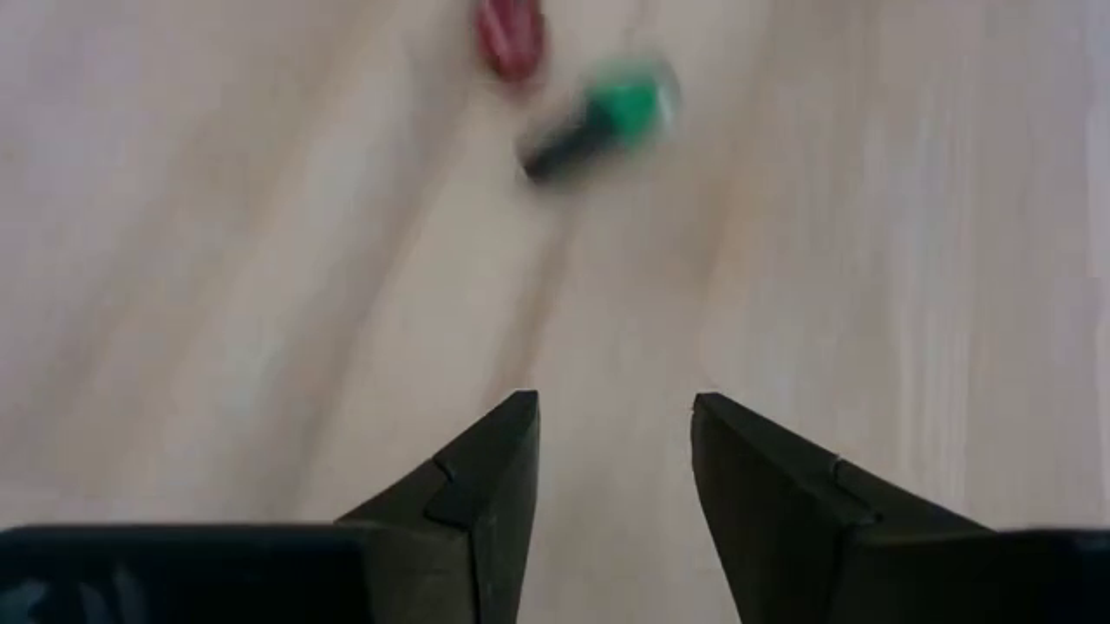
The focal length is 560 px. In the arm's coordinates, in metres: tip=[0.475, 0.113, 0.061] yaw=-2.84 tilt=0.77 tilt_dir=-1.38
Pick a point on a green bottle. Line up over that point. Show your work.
Green bottle: pixel (597, 115)
Spot straight below the gripper: (577, 455)
Error right in the picture ≈ 0.004 m
Error up in the picture ≈ 0.104 m
Picture right, in the arm's axes = (cos(yaw), sin(yaw)) = (cos(-2.84), sin(-2.84)) = (-0.955, -0.297)
Picture up, in the arm's axes = (-sin(yaw), cos(yaw)) = (0.297, -0.955)
Move = error right * picture right + error up * picture up = 0.004 * (-0.955, -0.297) + 0.104 * (0.297, -0.955) = (0.027, -0.101) m
Target = tip + move = (0.475, 0.113) + (0.027, -0.101) = (0.502, 0.012) m
Distance to move = sqrt(0.027^2 + (-0.101)^2) = 0.105 m
Lined up already (within 0.02 m)? 0.105 >= 0.02, so no
